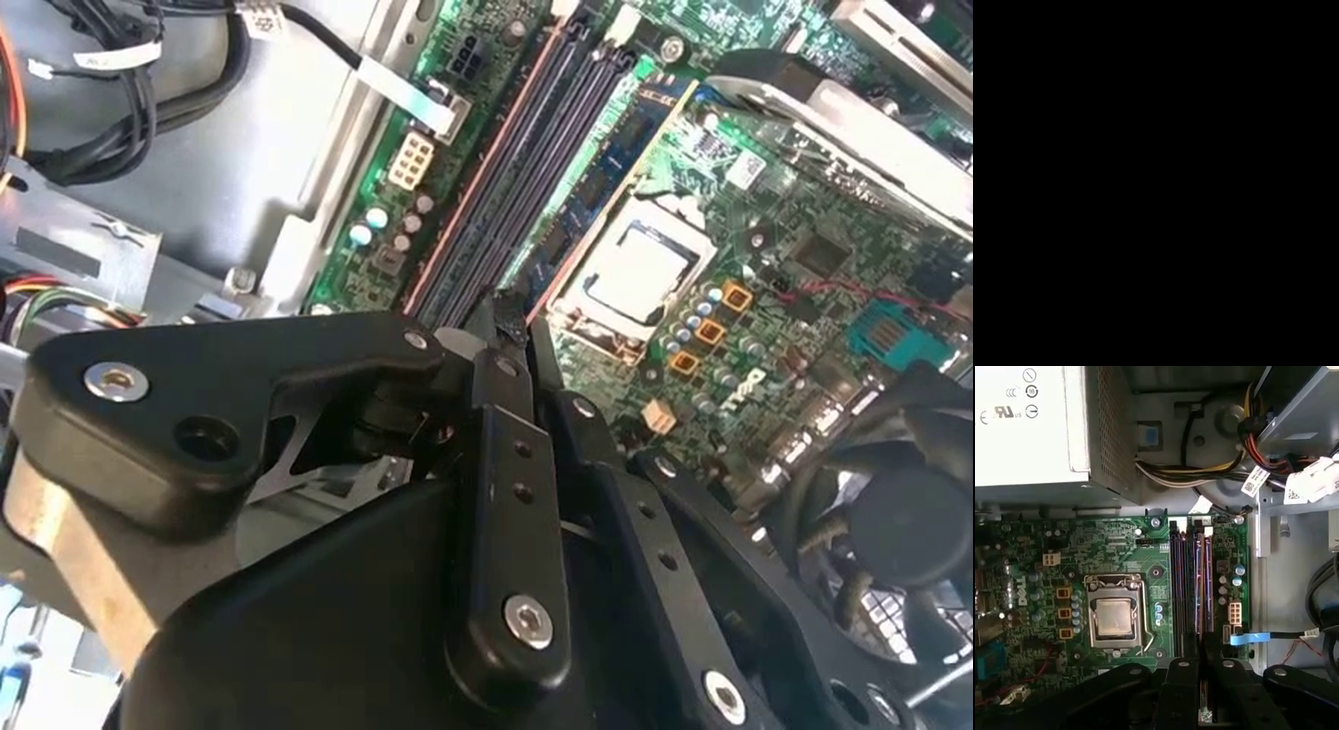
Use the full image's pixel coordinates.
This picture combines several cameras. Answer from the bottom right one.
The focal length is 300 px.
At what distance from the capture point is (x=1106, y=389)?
153mm

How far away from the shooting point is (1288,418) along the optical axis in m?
0.16

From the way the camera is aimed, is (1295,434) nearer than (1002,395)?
No

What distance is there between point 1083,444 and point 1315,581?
23.5cm

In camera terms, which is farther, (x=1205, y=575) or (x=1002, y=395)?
(x=1205, y=575)

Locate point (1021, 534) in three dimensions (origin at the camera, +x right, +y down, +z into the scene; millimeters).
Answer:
(-119, -12, 272)

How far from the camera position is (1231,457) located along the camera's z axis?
0.26 metres

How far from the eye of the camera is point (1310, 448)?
22.4 centimetres

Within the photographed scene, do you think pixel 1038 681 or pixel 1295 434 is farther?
pixel 1038 681

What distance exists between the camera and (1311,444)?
0.21m

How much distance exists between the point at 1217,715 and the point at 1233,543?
0.558ft

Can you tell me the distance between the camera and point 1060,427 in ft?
0.39

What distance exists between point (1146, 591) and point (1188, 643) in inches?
5.00

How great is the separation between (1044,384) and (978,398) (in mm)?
26

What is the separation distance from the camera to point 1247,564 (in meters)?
0.26

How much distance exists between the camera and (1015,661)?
28.1 centimetres

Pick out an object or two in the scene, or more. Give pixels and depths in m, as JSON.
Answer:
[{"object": "processor socket", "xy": [1116, 620], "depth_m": 0.265}, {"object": "green motherboard", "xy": [1032, 556], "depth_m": 0.272}]

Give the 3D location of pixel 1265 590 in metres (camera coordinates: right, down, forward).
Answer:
(0.101, 0.040, 0.274)
